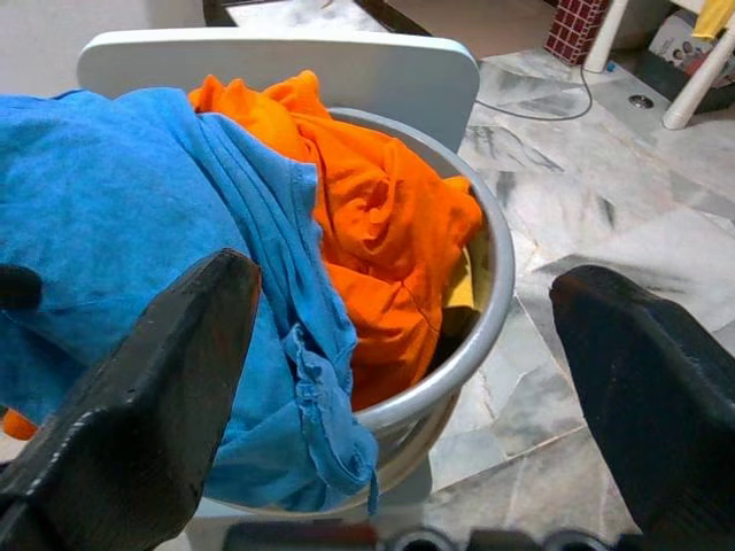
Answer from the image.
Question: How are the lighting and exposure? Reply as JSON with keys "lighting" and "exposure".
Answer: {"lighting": "bright enough to see clearly", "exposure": "gripper dark, fabrics and floor well exposed"}

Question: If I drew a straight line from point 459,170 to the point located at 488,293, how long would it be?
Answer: 13.0 cm

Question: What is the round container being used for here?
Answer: Holding clothes or cloths

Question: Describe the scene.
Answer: A round, grey-rimmed container holds bright orange and yellow fabric, with a blue cloth draped over its side. Two dark gripper fingers reach in from the left and right. The floor is pale marble-patterned tile, with a cable and some pale furniture legs in the background.

